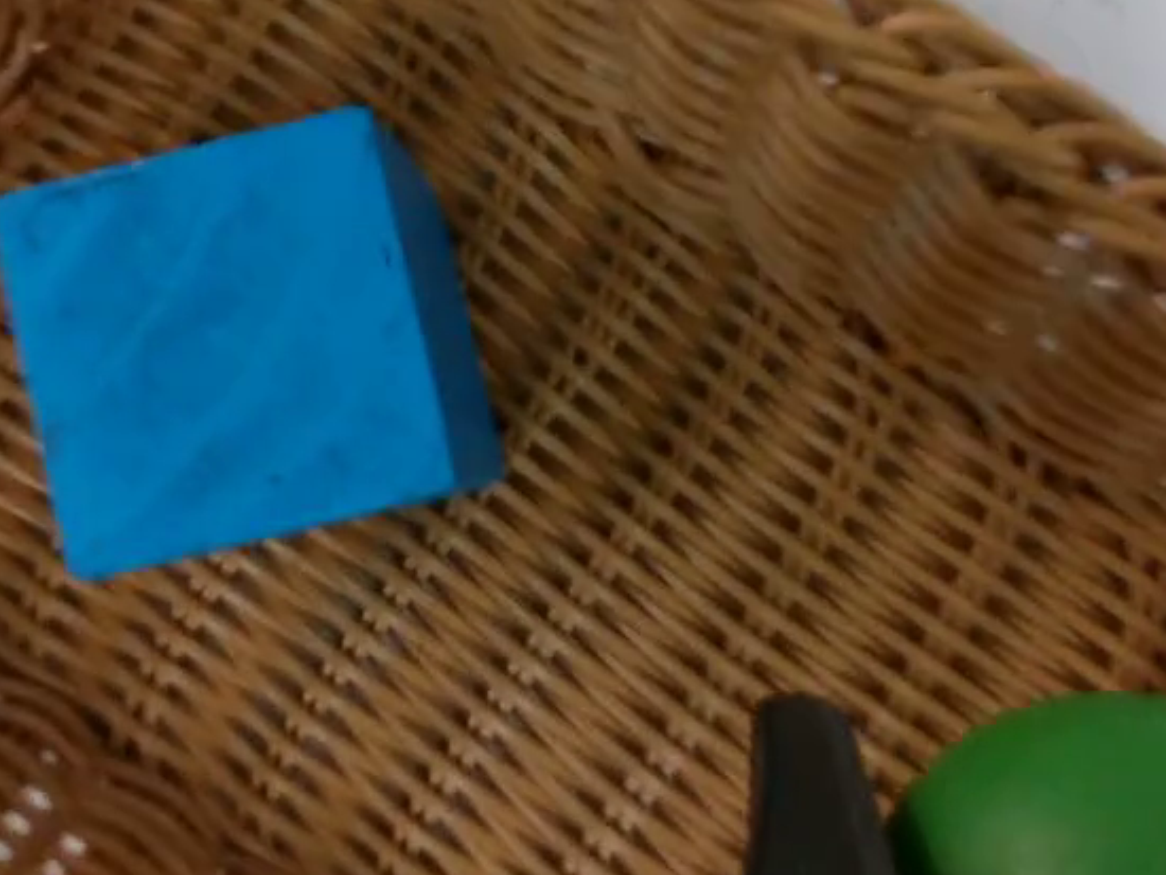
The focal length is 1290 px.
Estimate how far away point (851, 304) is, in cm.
20.4
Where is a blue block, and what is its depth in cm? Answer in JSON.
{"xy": [238, 312], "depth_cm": 15.9}
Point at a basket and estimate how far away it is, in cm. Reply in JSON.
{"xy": [874, 344], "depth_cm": 20.6}
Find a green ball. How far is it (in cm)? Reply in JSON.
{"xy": [1105, 799], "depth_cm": 9.9}
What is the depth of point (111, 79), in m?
0.218
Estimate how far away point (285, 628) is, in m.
0.210
